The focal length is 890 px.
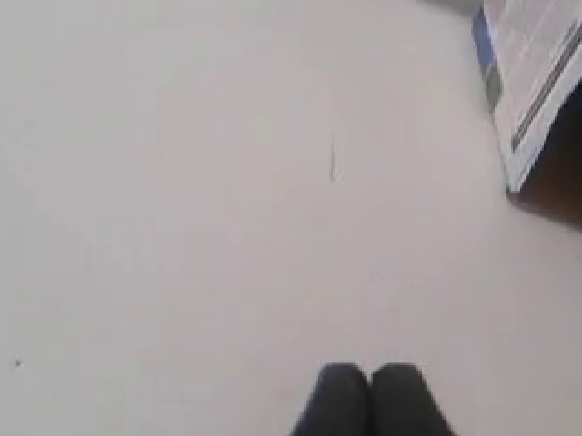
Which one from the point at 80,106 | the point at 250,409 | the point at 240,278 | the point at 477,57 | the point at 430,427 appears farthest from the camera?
the point at 477,57

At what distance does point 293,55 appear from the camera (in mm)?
527

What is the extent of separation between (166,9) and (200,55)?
44mm

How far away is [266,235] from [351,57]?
195 mm

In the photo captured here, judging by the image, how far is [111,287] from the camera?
34.1cm

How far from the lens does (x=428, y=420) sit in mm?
99

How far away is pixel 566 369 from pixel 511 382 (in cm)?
3.5

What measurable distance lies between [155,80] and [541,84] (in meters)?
0.205

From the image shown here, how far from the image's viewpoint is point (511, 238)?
0.461 metres

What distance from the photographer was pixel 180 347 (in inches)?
13.00

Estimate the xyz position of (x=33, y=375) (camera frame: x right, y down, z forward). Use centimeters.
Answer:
(-8.3, 5.1, 30.1)

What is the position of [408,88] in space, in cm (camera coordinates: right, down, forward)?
(7.2, -8.0, 54.6)

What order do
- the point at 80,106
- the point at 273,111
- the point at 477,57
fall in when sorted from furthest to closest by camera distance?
1. the point at 477,57
2. the point at 273,111
3. the point at 80,106

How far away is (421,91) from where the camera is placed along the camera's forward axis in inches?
21.59

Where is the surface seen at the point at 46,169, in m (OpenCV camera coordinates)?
(-0.100, -0.020, 0.377)

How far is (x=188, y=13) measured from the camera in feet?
1.706

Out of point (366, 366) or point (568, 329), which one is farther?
point (568, 329)

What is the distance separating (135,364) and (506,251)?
21.3cm

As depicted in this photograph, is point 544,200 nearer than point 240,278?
No

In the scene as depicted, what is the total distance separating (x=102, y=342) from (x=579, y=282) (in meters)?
0.252

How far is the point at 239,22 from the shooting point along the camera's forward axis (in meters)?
0.535

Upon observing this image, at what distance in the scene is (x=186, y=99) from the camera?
0.453 meters

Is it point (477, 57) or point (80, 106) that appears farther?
point (477, 57)
